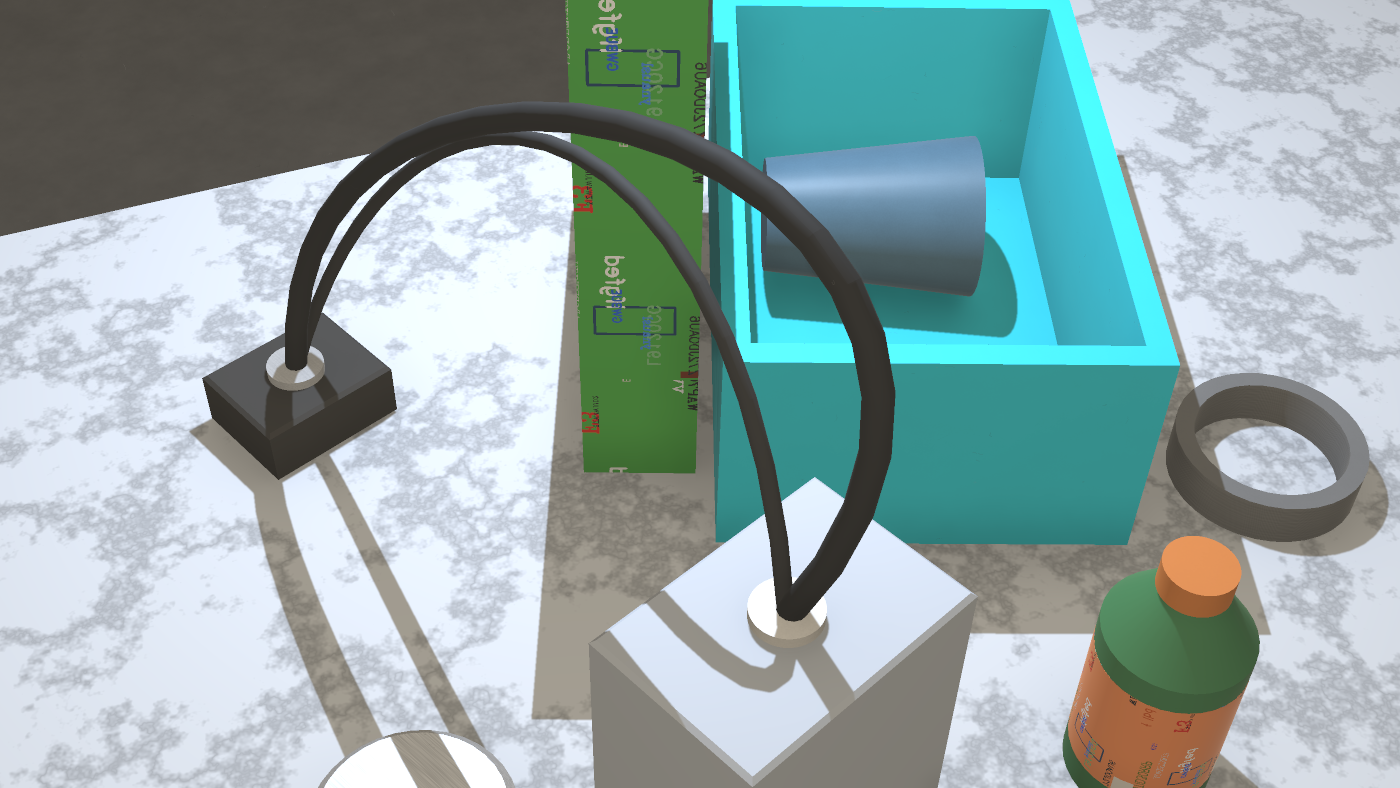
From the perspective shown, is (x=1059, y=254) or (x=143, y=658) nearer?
(x=143, y=658)

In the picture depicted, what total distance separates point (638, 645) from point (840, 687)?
0.07 m

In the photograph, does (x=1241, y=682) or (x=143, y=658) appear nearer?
(x=1241, y=682)

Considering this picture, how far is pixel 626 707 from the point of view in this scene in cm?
62.0

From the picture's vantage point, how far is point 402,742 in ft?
2.33

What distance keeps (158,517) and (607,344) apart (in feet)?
0.78

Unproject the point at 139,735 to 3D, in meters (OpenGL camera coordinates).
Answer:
(-0.243, -0.148, -0.750)

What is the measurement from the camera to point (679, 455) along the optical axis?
857 millimetres

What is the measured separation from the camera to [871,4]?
960mm

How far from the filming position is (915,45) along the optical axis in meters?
0.98

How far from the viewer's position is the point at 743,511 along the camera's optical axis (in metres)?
0.82

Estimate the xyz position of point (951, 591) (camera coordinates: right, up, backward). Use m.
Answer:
(0.092, -0.072, -0.634)

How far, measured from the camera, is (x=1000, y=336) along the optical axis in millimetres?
940

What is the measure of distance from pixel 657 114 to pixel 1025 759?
0.32 meters

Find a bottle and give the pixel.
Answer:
(1163,673)

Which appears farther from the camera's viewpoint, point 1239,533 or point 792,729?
point 1239,533

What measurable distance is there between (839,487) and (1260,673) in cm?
20.8

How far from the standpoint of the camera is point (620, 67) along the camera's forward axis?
698mm
